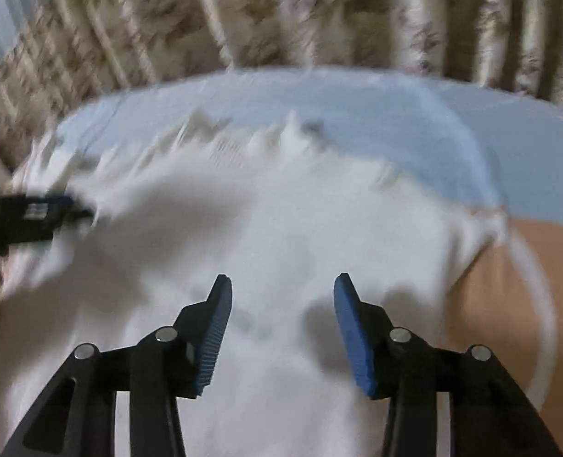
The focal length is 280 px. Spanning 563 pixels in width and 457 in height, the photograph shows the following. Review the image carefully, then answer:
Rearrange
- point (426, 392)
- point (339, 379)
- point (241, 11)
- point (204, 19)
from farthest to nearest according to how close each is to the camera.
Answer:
point (204, 19)
point (241, 11)
point (339, 379)
point (426, 392)

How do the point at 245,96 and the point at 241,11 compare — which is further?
the point at 241,11

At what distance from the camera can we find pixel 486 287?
140 millimetres

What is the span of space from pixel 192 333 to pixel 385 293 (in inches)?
4.16

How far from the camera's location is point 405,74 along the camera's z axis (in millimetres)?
309

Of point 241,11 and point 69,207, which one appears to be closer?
point 69,207

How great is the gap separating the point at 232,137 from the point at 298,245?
6.10 inches

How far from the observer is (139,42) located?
529mm

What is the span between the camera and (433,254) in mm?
144

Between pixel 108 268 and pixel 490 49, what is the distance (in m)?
0.625

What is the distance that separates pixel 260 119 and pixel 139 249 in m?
0.192

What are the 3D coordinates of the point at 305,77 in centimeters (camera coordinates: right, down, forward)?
(3.3, -20.9, 35.4)

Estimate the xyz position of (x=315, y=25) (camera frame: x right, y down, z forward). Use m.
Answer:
(0.062, -0.366, 0.418)

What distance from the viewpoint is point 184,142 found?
28.9 centimetres

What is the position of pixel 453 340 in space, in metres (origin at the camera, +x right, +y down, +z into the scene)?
(0.096, 0.064, 0.128)

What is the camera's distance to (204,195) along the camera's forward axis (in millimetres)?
234

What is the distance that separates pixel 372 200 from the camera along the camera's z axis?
0.611 ft

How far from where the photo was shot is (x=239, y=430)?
0.118 meters

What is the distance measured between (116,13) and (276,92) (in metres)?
0.655

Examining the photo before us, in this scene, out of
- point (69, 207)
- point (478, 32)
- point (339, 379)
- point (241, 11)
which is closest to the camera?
point (339, 379)

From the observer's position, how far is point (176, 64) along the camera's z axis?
61.9 cm

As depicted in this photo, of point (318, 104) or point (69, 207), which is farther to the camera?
point (318, 104)

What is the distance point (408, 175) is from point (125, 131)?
39.7 centimetres
